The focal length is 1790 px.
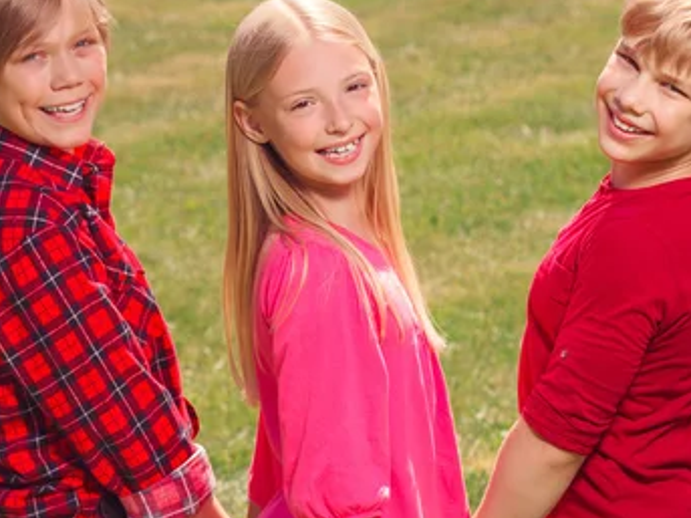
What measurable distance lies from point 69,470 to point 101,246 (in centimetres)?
42

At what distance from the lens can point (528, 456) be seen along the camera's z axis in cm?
318

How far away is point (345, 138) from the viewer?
10.8 ft

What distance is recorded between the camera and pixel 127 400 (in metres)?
3.27

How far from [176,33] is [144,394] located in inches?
583

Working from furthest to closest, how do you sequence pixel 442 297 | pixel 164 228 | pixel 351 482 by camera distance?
pixel 164 228 > pixel 442 297 > pixel 351 482

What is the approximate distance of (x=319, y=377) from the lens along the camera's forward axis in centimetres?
309

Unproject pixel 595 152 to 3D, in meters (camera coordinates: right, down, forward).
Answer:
(1.69, -0.72, 12.10)

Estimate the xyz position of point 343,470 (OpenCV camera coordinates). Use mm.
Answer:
(-3, 363, 3077)

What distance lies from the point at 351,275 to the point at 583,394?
1.49ft

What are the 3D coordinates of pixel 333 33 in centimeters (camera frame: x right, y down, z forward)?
(-2, -41, 329)

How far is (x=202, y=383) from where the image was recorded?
8209mm

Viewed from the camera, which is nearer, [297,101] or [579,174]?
[297,101]

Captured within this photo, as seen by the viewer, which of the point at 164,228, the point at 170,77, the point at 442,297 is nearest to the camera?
the point at 442,297

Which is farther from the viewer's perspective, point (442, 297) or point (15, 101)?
point (442, 297)

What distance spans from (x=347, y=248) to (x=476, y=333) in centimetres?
557

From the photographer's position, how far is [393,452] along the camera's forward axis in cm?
320

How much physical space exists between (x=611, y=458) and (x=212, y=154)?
1014 centimetres

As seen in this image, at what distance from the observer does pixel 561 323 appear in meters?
3.21

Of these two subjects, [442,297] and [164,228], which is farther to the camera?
[164,228]

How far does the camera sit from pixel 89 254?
3.26m

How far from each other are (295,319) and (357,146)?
0.40 metres

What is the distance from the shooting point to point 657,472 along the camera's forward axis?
10.5 feet
